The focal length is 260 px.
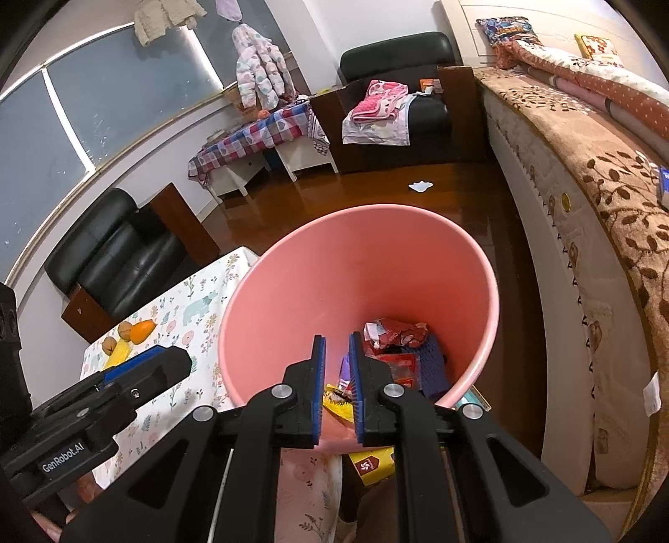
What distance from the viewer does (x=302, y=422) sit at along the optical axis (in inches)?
2.58

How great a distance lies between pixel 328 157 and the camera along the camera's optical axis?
1522 mm

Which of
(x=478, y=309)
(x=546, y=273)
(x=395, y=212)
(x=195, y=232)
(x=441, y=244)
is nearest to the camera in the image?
(x=478, y=309)

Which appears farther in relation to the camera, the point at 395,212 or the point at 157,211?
the point at 157,211

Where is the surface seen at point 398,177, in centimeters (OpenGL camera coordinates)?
(33.1, 52.2, -127.3)

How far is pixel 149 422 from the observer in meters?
0.20

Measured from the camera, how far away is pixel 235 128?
1.78 meters

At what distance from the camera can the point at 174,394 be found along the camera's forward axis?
0.22 metres

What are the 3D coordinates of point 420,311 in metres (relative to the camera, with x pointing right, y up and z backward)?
(0.104, -0.044, -0.307)

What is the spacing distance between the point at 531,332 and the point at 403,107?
3.731 ft

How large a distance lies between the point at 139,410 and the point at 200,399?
128 mm

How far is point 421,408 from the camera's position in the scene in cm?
6.7

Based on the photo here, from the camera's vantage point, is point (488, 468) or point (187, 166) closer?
point (488, 468)

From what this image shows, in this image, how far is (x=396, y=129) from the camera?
110.7cm

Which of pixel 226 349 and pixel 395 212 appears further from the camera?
pixel 395 212

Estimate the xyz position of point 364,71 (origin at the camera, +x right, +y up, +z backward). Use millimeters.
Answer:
(190, 1366, -1313)

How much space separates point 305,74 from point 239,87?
543mm

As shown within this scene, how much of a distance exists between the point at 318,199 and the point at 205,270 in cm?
118.2

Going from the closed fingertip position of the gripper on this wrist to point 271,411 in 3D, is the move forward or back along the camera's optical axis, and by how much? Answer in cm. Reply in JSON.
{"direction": "back", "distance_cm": 6.3}

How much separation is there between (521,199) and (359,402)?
838 millimetres

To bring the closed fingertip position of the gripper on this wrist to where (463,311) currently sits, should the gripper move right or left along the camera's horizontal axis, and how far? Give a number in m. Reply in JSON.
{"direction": "right", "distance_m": 0.112}

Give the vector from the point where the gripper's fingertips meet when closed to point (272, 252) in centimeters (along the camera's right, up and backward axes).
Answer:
(-6.5, 6.0, -12.5)

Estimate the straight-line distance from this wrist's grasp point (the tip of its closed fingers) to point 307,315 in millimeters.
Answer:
167

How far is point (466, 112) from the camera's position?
0.93 m

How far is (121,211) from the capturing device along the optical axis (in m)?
1.20

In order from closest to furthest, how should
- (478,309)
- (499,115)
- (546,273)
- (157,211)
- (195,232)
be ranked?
(478,309)
(546,273)
(499,115)
(157,211)
(195,232)

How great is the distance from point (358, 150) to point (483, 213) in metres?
0.79
